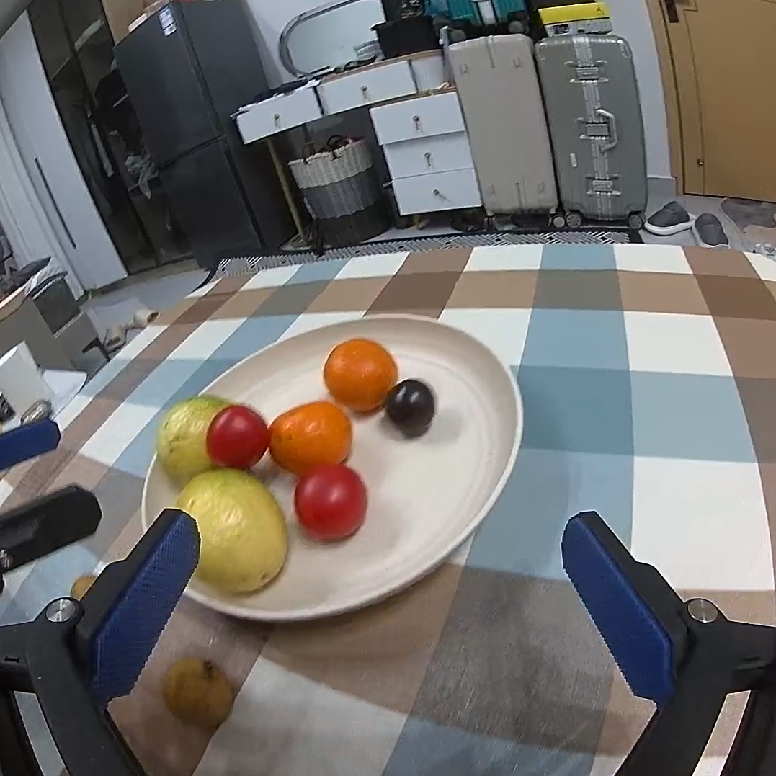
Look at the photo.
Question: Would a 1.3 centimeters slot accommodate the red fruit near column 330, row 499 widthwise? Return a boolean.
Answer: False

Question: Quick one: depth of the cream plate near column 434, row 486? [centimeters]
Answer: 20.4 centimeters.

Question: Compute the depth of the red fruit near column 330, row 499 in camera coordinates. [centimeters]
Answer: 18.2 centimeters.

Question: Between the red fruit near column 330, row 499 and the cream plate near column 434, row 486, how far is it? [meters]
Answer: 0.051 meters.

